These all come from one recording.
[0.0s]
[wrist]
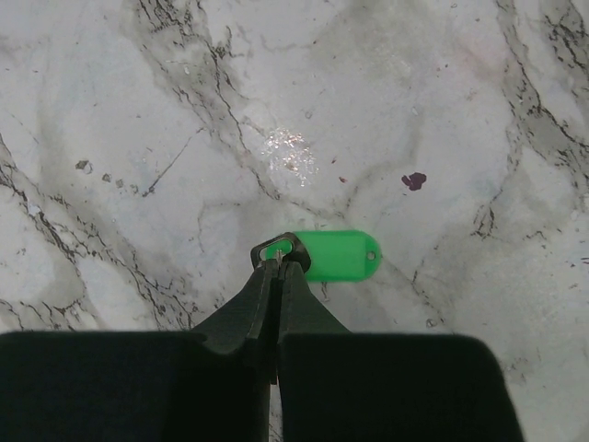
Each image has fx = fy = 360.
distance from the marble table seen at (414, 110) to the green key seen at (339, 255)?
The distance is about 6.9 cm.
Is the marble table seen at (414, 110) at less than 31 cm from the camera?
Yes
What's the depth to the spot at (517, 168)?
14.5 cm.
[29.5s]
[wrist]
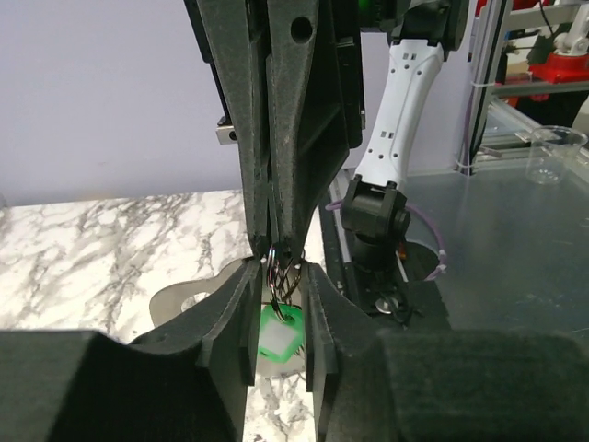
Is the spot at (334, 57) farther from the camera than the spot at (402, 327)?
No
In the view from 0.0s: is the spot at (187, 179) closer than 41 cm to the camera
Yes
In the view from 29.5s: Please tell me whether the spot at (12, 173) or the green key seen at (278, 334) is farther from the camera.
I'd go with the spot at (12, 173).
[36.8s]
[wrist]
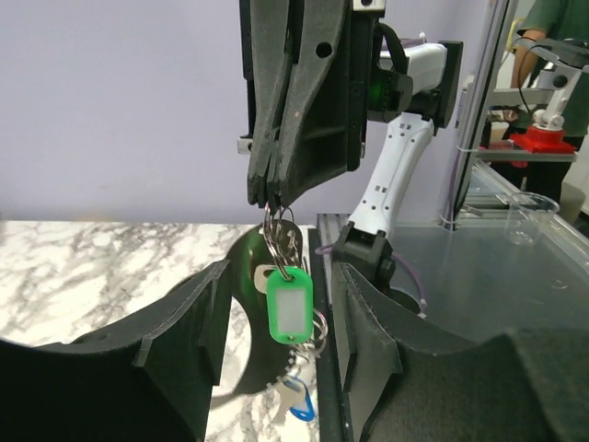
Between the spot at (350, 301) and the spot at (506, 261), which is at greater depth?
My answer is the spot at (506, 261).
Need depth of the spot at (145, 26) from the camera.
The camera is 64.4 cm from the spot at (145, 26).
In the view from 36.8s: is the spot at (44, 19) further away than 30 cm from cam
Yes
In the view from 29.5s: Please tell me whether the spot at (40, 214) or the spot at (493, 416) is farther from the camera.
The spot at (40, 214) is the farther one.
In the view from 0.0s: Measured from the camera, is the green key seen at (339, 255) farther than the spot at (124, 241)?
No
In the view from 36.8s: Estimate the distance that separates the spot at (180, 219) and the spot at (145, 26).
About 40.1 cm, straight-line.
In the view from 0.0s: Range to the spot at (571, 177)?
14.2 cm, roughly.
